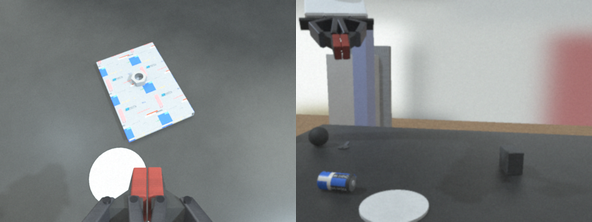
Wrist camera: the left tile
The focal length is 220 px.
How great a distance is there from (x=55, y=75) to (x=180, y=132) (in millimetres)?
280

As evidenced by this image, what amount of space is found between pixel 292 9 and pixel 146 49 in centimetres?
35.6

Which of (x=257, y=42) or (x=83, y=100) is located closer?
(x=83, y=100)

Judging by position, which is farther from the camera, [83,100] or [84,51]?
[84,51]

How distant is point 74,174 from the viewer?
36.4 centimetres

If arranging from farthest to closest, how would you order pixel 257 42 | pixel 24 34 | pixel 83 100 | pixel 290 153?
pixel 24 34
pixel 257 42
pixel 83 100
pixel 290 153

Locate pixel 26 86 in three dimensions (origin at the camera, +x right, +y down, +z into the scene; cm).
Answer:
(-24.4, -4.9, 45.0)

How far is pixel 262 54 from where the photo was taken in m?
0.46

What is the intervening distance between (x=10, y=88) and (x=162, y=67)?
1.017 ft

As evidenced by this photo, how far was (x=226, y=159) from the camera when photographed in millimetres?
363

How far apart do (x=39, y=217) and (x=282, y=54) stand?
531 millimetres

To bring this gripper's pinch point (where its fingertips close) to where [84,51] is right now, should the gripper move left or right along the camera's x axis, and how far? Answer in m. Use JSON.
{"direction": "left", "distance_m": 0.139}

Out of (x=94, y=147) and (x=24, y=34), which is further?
(x=24, y=34)

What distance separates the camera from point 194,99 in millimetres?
417

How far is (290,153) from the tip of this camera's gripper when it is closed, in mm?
309

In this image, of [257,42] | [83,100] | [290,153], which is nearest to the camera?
[290,153]

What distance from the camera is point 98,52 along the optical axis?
0.48 metres

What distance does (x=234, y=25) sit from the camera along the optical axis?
0.50 meters

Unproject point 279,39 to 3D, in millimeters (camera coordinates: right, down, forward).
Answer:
(280, -153, 474)

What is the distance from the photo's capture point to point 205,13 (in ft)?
1.71

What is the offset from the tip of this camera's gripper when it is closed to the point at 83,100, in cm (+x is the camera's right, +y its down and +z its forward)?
(-12.3, -6.8, 27.2)

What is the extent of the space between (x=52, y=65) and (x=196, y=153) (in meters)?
0.34

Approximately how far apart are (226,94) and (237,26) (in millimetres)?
182

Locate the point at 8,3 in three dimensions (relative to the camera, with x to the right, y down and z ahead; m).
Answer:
(-0.359, -0.276, 0.574)

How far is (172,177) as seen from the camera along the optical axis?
0.35m

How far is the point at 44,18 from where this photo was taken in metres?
0.54
